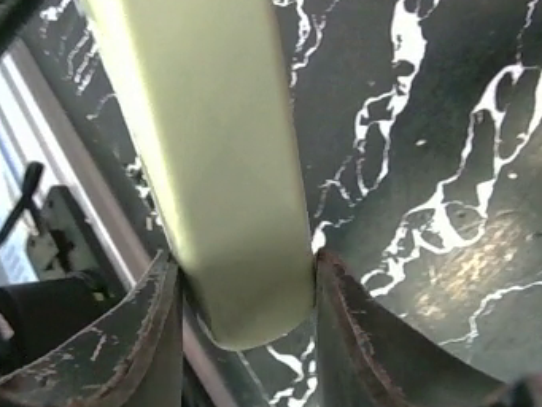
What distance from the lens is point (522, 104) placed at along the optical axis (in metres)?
0.223

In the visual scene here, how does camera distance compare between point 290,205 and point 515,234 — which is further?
point 515,234

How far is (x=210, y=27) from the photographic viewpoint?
0.324 feet

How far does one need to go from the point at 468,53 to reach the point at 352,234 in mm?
90

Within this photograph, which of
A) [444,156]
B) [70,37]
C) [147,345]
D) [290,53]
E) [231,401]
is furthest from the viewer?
[70,37]

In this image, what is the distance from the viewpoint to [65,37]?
17.24 inches

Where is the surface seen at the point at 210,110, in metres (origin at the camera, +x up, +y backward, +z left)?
(0.016, -0.107, 0.010)

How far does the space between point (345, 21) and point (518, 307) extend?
0.459ft

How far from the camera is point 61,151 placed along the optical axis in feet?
1.453

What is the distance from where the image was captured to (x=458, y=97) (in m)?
0.240

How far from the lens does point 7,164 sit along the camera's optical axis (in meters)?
0.494

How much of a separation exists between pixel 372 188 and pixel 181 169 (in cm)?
16.6

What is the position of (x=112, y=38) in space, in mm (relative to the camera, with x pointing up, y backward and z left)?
(26, -98, 25)

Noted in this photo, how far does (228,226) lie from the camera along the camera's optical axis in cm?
12.0

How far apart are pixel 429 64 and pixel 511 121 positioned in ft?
0.135

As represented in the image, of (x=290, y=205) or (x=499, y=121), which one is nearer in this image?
(x=290, y=205)

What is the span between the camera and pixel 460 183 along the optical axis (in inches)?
9.45

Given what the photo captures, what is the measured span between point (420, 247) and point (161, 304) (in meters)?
0.165

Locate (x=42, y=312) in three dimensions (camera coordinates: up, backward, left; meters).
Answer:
(-0.062, -0.353, 0.130)

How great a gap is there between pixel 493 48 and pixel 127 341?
0.623 ft

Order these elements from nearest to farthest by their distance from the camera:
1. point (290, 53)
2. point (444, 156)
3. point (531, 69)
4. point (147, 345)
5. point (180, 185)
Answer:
point (147, 345) < point (180, 185) < point (531, 69) < point (444, 156) < point (290, 53)

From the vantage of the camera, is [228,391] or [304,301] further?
[228,391]

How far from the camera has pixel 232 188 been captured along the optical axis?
0.383 feet
